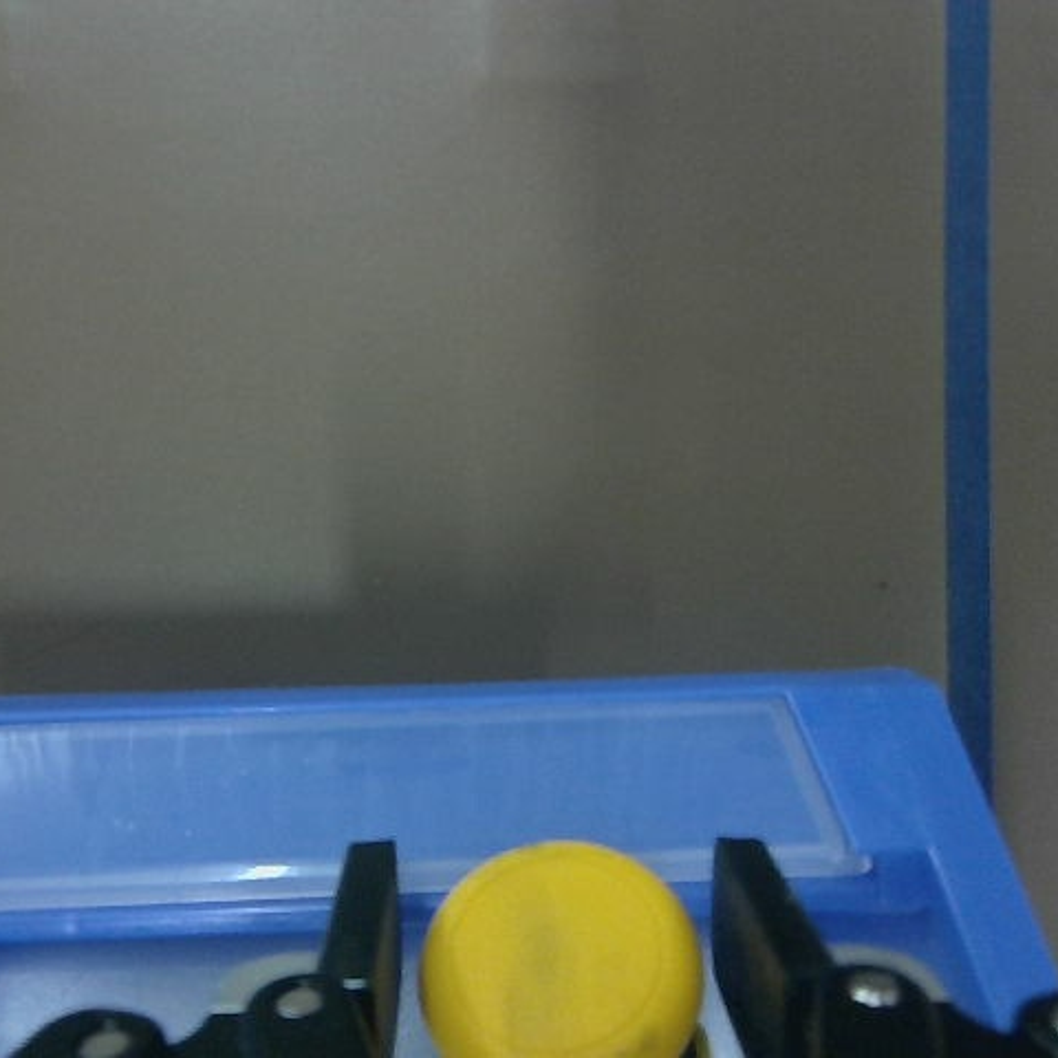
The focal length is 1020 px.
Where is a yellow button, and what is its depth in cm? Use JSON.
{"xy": [563, 953], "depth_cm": 13.8}
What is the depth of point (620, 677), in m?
0.226
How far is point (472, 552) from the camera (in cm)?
22.5
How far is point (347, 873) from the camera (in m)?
0.144
